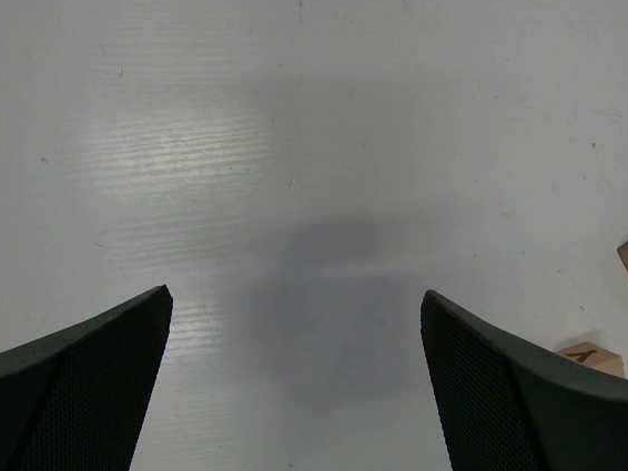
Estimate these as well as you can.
### What's the distance to pixel column 253, row 295 from the camera position?
1: 13.7 cm
2: 26.8 cm
2

### What's the distance to pixel column 627, row 29 from the camera position?
1: 29.0 cm
2: 91.1 cm
3: 51.4 cm
4: 16.3 cm
1

### What's the distance to pixel column 445, row 225 from the camera position?
1: 13.8 cm
2: 28.3 cm
3: 6.8 cm
2

### What's the distance to pixel column 500, row 2 from the camera position?
1: 17.4 cm
2: 27.5 cm
3: 11.1 cm
2

### What's the distance to pixel column 515, row 184 from the camera position?
1: 16.0 cm
2: 28.7 cm
3: 51.6 cm
2

### What's the distance to pixel column 616, row 252 from the camera position?
1: 17.9 cm
2: 30.3 cm
2

